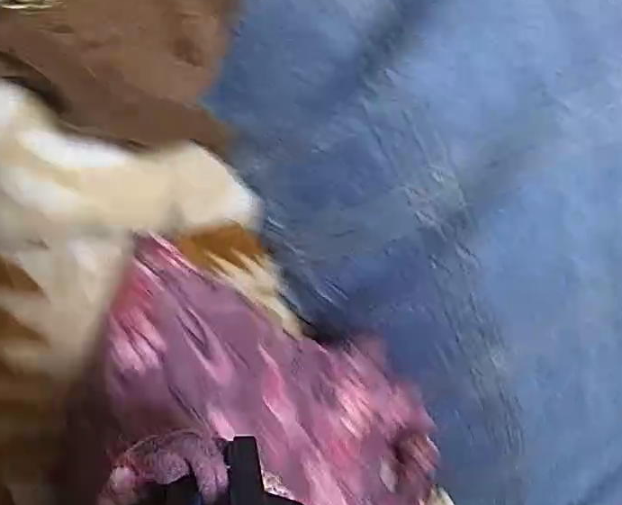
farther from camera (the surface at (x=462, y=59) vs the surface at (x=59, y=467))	The surface at (x=462, y=59)
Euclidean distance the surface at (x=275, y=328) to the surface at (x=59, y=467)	11.3 cm
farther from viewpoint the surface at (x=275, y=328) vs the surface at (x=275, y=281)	The surface at (x=275, y=281)
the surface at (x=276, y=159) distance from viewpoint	24.1 cm
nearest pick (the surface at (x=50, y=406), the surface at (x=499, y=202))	The surface at (x=50, y=406)
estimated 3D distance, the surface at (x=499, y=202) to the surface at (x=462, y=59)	7.8 cm
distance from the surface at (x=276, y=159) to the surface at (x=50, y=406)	14.4 cm
